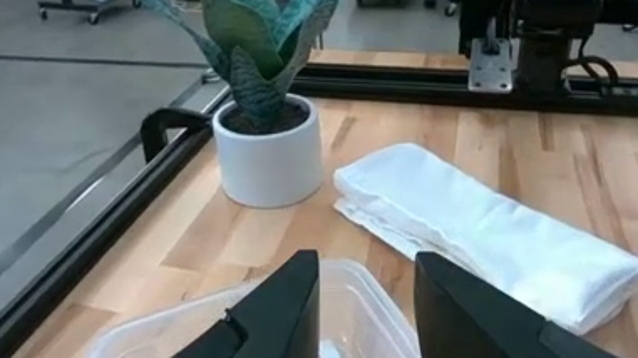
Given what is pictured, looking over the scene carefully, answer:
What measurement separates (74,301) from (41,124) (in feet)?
8.485

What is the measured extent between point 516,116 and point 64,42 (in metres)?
3.787

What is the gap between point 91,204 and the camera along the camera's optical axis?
80.93 inches

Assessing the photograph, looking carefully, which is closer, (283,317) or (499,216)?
(283,317)

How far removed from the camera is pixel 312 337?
88 millimetres

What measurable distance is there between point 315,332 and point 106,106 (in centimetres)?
296.0

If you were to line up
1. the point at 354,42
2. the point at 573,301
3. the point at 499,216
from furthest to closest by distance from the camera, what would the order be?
the point at 354,42
the point at 499,216
the point at 573,301

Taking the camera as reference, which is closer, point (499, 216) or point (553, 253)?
point (553, 253)

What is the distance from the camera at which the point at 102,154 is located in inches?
93.71

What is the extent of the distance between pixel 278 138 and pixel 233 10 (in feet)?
0.380

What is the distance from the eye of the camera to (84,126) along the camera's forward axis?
8.631 feet

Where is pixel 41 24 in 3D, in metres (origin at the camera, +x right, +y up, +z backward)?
(-2.147, 1.196, -4.154)

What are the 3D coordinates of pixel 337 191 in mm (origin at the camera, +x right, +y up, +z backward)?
(17, -12, -512)

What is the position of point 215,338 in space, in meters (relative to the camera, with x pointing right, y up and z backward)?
(-0.013, -0.020, -0.069)

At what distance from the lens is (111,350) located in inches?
11.97

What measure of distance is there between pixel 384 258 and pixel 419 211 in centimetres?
4.7

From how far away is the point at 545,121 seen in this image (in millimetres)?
609

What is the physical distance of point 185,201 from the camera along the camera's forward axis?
51.4 centimetres

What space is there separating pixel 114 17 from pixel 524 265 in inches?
172.37

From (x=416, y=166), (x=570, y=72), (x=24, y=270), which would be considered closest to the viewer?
(x=416, y=166)

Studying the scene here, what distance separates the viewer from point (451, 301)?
8.3cm

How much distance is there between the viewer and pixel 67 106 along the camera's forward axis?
111.46 inches

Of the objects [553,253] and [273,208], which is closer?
[553,253]
